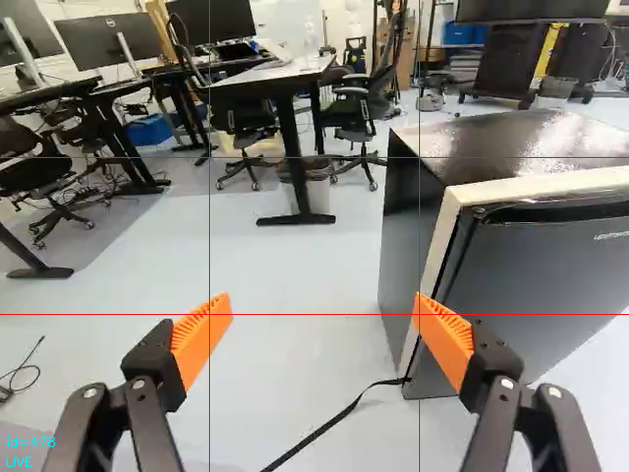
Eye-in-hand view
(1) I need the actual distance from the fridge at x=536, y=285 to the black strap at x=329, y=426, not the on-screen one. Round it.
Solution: 76 centimetres.
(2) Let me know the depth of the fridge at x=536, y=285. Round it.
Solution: 41 centimetres.
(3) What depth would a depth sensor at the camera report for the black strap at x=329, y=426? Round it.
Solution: 80 centimetres.
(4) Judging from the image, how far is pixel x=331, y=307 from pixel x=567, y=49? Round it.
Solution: 447 centimetres.
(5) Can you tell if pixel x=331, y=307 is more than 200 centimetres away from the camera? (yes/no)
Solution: No.
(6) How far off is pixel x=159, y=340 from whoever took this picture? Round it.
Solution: 13 centimetres.
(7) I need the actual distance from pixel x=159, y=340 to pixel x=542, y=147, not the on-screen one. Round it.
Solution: 63 centimetres.
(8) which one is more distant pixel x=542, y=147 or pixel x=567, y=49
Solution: Pixel x=567, y=49.
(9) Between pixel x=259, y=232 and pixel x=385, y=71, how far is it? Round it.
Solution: 131 centimetres.
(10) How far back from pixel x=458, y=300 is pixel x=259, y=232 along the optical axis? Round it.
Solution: 120 centimetres.
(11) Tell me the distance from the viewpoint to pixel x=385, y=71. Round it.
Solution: 143 centimetres.
